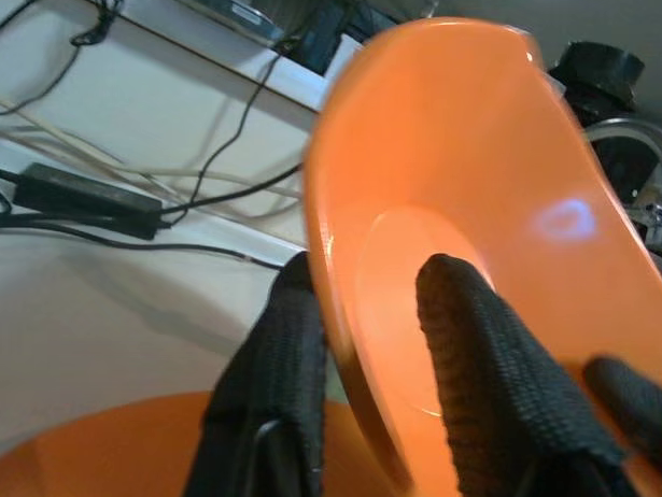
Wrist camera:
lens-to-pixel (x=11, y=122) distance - 429 mm.
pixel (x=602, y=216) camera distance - 211 mm.
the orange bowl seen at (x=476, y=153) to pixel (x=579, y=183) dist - 64 mm.
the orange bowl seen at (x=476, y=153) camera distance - 187 mm.
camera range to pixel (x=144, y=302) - 359 mm.
